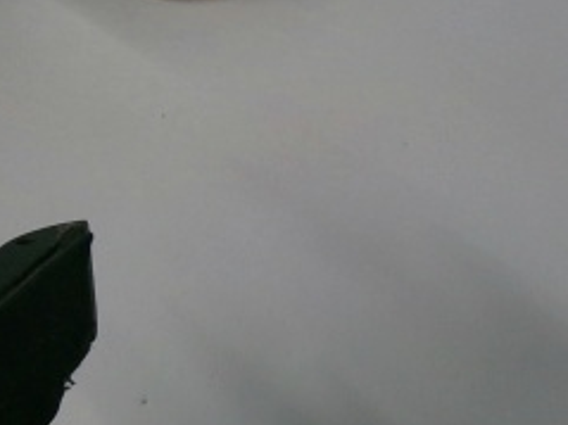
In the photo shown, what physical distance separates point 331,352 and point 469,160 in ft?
0.312

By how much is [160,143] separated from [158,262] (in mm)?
59

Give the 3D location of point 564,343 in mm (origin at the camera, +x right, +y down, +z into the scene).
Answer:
(84, 39, 155)

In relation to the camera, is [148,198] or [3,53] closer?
[148,198]

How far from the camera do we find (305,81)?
0.237 meters

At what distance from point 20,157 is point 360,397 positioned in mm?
172

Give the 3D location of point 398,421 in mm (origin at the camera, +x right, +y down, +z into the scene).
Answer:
(32, 59, 146)

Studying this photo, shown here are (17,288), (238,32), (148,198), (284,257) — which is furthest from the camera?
(238,32)

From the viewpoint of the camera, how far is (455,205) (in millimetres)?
189

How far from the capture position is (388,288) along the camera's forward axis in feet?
0.562

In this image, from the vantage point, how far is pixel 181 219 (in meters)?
0.196

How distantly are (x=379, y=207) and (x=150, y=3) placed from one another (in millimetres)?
186

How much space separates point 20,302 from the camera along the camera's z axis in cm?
6.9

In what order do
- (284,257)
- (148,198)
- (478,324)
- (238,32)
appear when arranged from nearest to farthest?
(478,324)
(284,257)
(148,198)
(238,32)

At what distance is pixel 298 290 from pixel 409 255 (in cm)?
4.0

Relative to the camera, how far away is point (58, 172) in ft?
0.711

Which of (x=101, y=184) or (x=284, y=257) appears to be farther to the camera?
(x=101, y=184)

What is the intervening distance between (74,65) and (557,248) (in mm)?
233

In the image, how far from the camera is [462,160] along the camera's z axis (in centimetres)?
20.1

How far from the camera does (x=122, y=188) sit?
20.8 cm

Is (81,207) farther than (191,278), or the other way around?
(81,207)

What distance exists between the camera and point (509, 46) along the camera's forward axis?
9.45 inches

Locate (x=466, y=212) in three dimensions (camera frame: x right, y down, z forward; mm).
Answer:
(66, 0, 186)
